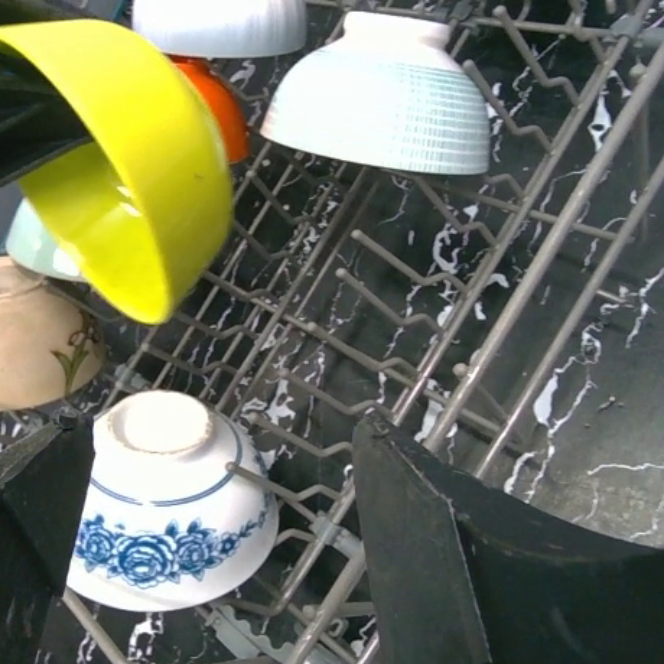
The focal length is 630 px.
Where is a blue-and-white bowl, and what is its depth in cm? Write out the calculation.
Pixel: (179, 526)
Edges: (163, 609), (199, 401)
Size in pixels = √((199 - 163)² + (609 - 401)²) = 211 px
True size ≈ 9.2 cm
Distance = focal length · true size / size in pixels = 630 · 9.2 / 211 = 27.5 cm
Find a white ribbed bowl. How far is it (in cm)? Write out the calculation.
Pixel: (378, 104)
Edges: (288, 74), (486, 107)
Size in pixels = √((486 - 288)² + (107 - 74)²) = 201 px
True size ≈ 9.0 cm
Distance = focal length · true size / size in pixels = 630 · 9.0 / 201 = 28.2 cm
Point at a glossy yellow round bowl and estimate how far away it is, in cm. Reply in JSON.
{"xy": [133, 195], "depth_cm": 18.0}
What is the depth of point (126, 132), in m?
0.18
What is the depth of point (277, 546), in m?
0.38
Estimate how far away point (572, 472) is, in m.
0.31
